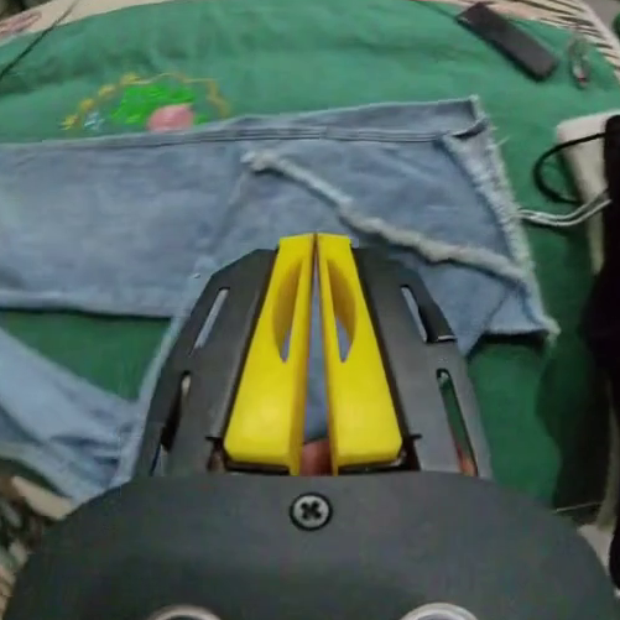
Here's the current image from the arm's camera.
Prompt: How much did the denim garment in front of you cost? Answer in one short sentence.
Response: I can't tell its price from a photo.

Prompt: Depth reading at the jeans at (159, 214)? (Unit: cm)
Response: I'd estimate 41.8 cm.

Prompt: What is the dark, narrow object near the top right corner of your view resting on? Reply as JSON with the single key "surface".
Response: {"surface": "green cloth"}

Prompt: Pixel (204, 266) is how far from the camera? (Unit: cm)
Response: Close to 39.4 cm.

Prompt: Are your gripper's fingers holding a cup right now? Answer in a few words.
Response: No, no cup there.

